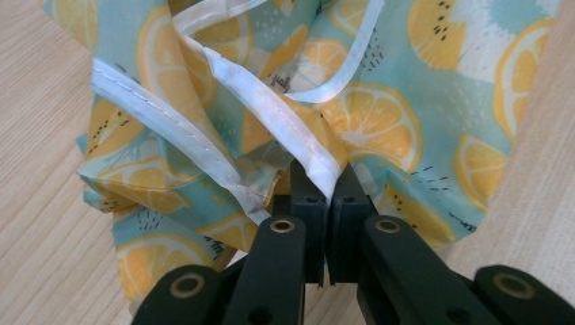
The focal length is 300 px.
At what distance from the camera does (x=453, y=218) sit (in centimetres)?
9.1

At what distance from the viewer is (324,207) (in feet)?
0.258

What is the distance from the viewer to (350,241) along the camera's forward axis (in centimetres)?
7.8

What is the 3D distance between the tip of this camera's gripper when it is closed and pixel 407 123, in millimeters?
46

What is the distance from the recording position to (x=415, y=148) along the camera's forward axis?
115mm

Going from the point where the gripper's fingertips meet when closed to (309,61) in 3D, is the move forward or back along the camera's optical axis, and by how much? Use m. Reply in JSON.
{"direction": "forward", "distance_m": 0.022}

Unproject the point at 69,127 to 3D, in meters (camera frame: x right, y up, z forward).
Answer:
(-0.116, 0.019, 0.155)

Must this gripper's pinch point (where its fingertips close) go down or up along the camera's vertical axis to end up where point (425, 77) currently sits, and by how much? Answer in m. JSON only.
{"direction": "up", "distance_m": 0.041}

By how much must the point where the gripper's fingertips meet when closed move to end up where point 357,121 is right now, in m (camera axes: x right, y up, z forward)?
(0.017, 0.024, 0.001)

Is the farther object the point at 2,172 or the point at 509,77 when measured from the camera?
the point at 2,172

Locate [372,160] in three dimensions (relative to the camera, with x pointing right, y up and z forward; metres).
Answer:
(0.030, 0.001, 0.104)

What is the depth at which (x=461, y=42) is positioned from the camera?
107 mm

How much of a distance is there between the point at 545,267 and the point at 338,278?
0.097 m

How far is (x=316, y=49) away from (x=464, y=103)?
0.219 feet

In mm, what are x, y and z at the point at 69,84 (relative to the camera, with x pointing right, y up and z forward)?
(-123, 44, 164)

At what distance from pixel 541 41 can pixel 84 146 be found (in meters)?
0.198

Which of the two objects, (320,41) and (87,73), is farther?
(87,73)

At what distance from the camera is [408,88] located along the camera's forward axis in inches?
4.70

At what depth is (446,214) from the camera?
0.092 meters

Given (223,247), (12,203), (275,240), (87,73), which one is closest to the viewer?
(275,240)

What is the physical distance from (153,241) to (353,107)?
8.6 centimetres

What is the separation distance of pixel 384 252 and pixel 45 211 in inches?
6.28

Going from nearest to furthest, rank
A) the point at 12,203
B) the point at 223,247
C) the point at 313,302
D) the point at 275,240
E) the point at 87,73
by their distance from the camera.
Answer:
1. the point at 275,240
2. the point at 223,247
3. the point at 313,302
4. the point at 12,203
5. the point at 87,73

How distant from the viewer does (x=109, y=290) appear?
0.128m

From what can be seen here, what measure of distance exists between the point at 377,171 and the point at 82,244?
0.135 meters

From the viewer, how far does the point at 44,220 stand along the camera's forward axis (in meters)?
0.140

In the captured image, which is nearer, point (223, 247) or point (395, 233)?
point (395, 233)
